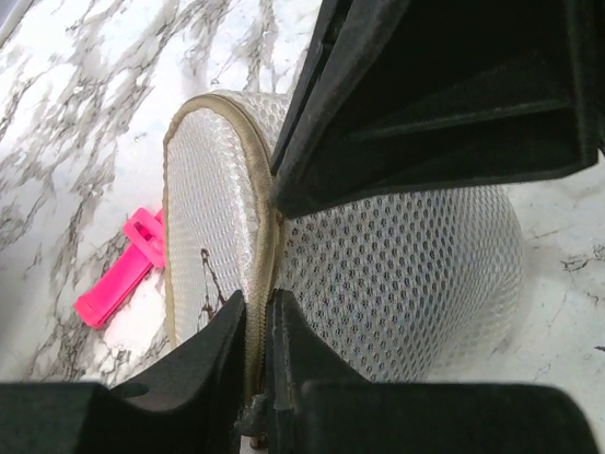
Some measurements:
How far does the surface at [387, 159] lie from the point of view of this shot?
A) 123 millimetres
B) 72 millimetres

A

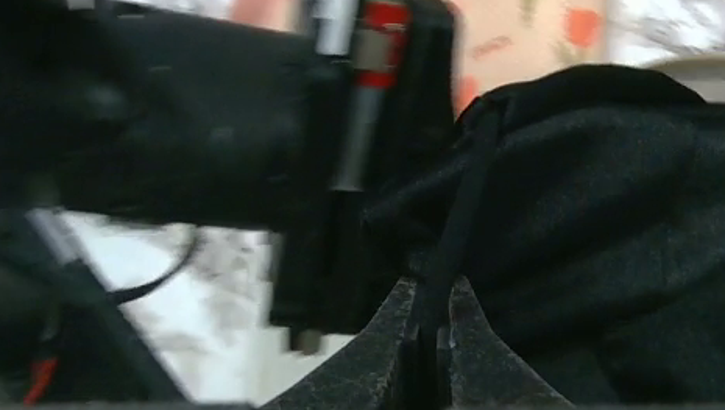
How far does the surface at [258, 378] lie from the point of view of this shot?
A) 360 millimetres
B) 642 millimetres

A

